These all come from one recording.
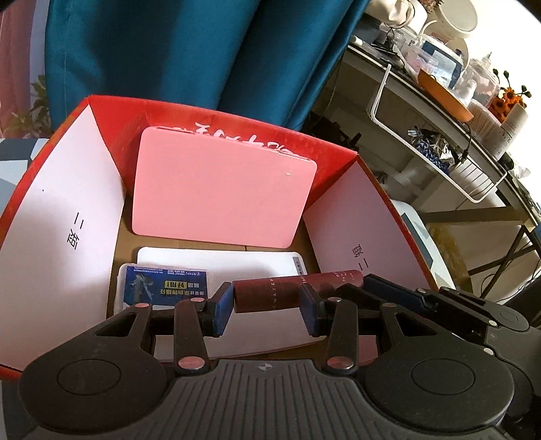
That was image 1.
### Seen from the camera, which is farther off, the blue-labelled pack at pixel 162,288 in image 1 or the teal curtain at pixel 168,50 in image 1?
teal curtain

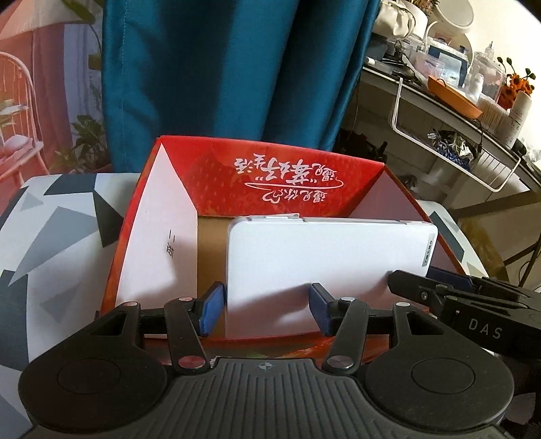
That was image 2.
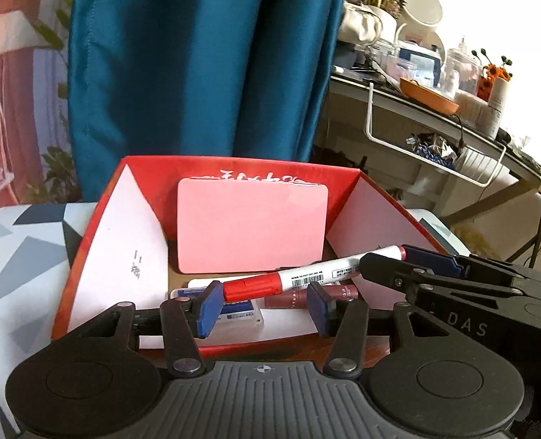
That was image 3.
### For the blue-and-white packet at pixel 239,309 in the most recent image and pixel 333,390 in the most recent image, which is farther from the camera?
blue-and-white packet at pixel 239,309 in the most recent image

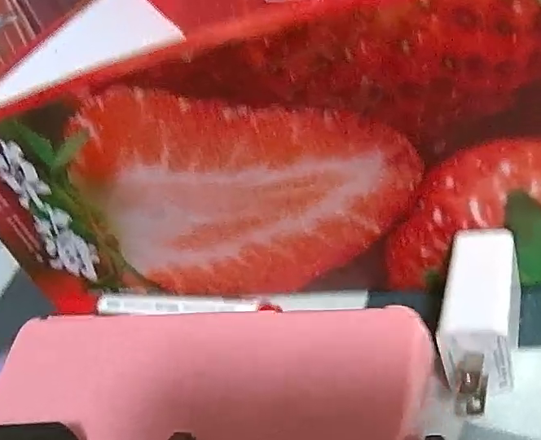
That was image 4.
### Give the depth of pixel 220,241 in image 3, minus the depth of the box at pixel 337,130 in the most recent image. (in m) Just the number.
0.087

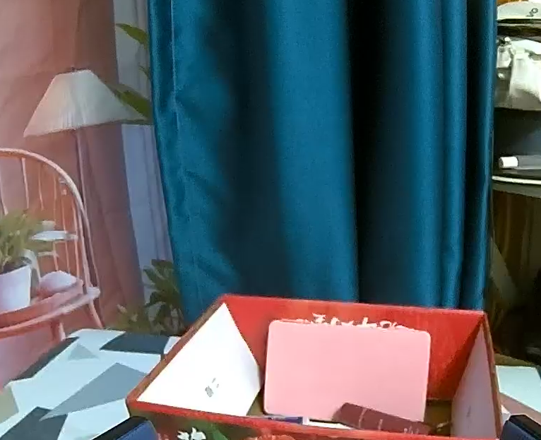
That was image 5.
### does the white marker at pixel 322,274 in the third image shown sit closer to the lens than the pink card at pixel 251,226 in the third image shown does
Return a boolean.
True

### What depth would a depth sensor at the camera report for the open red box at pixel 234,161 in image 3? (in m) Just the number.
0.293

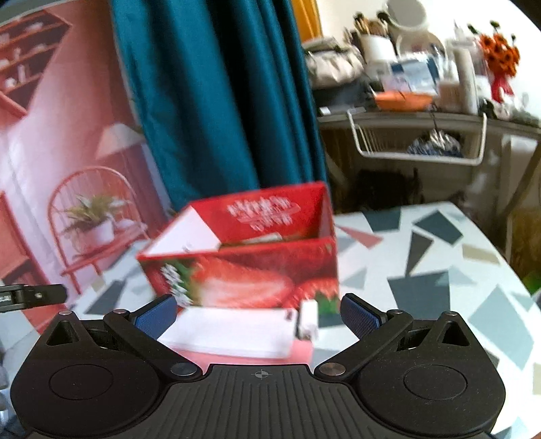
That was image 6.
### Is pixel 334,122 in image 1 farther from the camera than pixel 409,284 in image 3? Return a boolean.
True

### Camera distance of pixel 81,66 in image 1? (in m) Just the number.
0.205

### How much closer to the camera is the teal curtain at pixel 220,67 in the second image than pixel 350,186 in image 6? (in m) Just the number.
0.740

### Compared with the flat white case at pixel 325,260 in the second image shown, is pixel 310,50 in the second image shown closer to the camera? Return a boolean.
False

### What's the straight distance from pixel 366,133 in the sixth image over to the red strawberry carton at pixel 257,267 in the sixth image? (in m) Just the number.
0.498

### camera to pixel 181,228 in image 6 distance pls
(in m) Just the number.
0.503

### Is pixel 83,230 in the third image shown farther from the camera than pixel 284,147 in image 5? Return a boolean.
False

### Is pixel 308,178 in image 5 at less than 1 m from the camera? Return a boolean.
True

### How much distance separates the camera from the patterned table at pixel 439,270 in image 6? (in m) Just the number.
0.355

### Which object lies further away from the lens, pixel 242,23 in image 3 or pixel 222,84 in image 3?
pixel 222,84 in image 3

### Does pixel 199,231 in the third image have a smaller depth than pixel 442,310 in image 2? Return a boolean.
False

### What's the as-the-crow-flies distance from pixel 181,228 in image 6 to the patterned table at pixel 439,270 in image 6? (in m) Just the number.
0.502

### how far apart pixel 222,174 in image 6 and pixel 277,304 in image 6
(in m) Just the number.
0.365

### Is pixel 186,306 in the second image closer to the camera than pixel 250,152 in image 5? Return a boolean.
True

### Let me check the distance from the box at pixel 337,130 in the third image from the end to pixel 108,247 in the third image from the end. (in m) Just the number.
0.140

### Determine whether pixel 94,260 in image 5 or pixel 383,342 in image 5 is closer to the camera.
pixel 383,342 in image 5

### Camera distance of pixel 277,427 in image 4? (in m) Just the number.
0.141

